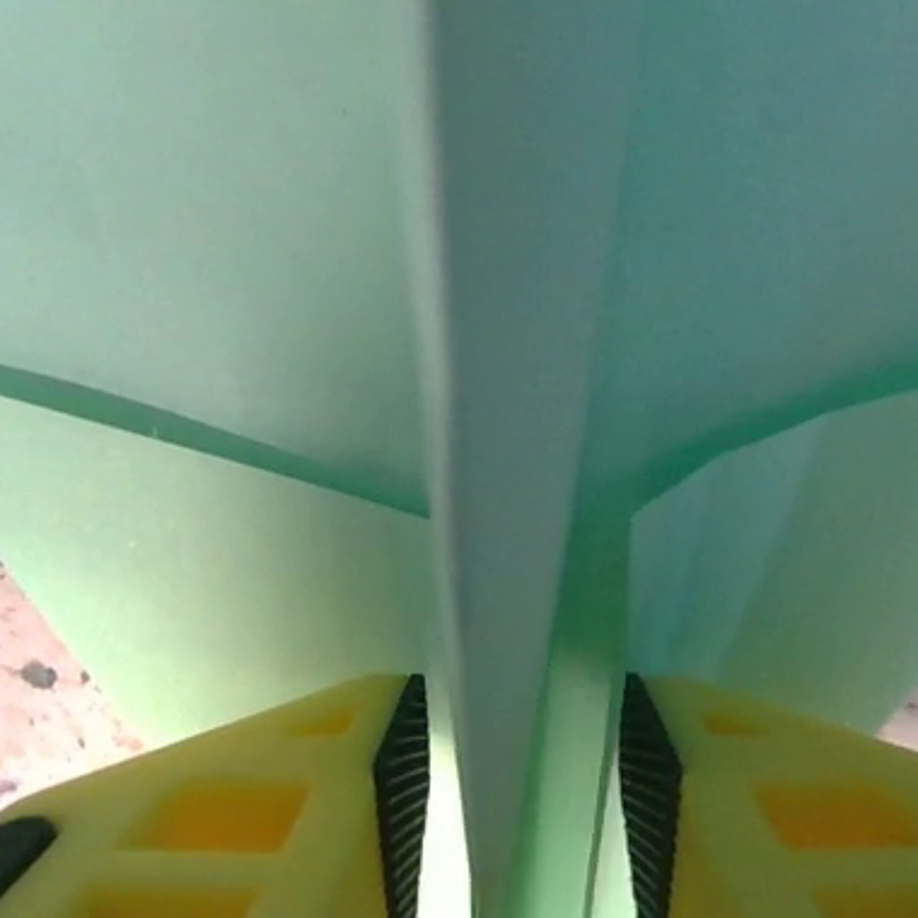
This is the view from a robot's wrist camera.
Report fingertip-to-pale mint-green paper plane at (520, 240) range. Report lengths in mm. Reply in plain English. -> The gap from the gripper tips to the pale mint-green paper plane at (520, 240) is around 47 millimetres.
